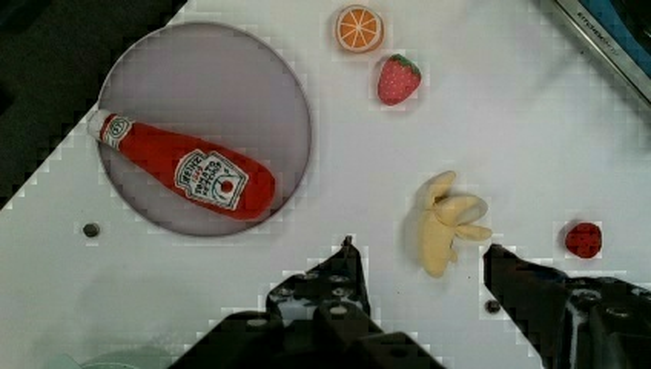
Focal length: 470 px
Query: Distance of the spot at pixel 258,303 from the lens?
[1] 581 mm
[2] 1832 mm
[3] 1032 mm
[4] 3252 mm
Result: [1] 581 mm
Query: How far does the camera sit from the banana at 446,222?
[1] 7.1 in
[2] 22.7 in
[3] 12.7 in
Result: [2] 22.7 in
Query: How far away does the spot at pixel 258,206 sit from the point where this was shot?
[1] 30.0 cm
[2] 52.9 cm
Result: [2] 52.9 cm
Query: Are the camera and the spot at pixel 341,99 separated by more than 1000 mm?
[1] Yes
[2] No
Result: [2] No
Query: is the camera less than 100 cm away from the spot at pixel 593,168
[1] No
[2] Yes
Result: [2] Yes
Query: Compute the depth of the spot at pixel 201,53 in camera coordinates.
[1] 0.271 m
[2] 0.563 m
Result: [2] 0.563 m
